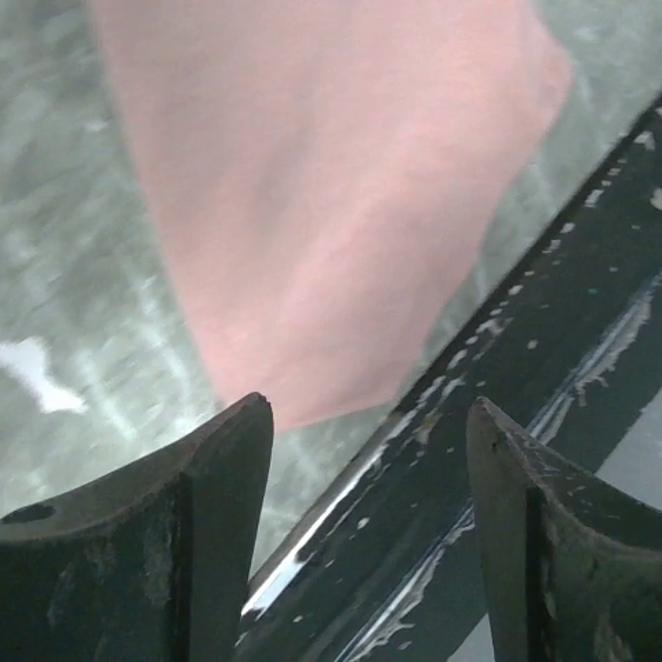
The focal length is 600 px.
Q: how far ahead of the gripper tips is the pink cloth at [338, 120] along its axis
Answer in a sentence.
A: Along the tool axis, the pink cloth sits beyond the tool tip by 132 millimeters.
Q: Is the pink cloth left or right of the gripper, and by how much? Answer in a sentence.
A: The sideways correction needed to align the end effector with the pink cloth is 16 millimeters to the left.
